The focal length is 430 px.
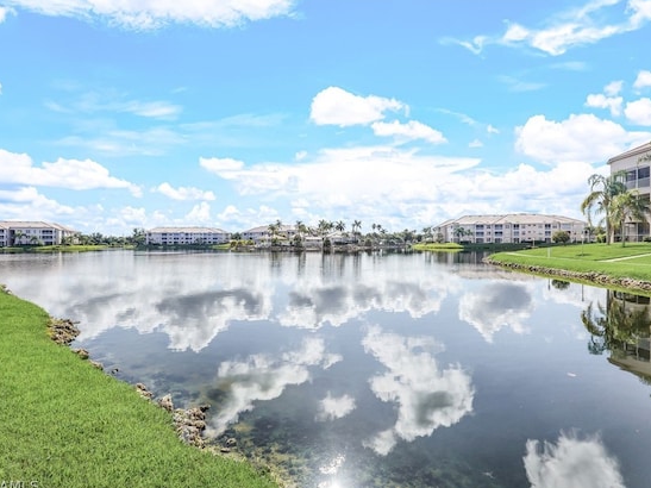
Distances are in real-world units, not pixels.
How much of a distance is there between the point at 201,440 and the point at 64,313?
2206 cm

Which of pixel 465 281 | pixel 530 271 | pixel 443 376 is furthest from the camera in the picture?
pixel 530 271

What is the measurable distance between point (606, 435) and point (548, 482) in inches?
119

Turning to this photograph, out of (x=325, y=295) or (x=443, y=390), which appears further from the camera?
(x=325, y=295)

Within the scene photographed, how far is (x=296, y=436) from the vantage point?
33.8 ft

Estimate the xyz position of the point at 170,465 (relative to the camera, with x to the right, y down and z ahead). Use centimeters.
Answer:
(-286, 412, 805)

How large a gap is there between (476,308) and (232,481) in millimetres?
23041

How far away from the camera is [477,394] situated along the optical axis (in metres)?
12.9

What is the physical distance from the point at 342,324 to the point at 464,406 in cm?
1184

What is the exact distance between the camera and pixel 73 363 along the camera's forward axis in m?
14.4

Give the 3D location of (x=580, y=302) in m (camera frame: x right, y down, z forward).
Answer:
(17.70, 4.11, 29.49)

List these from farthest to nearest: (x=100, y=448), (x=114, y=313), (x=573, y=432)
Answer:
(x=114, y=313)
(x=573, y=432)
(x=100, y=448)

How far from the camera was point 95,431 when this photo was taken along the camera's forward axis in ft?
30.3

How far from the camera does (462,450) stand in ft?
31.3

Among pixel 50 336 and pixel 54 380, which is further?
pixel 50 336

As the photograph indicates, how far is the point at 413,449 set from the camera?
9687 millimetres

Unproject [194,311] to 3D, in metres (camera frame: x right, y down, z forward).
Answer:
(-8.29, 4.28, 27.53)

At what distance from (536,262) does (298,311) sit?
144 feet

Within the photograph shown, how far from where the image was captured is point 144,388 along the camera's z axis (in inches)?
526

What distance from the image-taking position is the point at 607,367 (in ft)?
50.3

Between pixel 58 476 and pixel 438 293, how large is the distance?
1229 inches

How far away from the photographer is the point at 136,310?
28.2 meters

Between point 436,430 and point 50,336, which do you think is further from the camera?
point 50,336
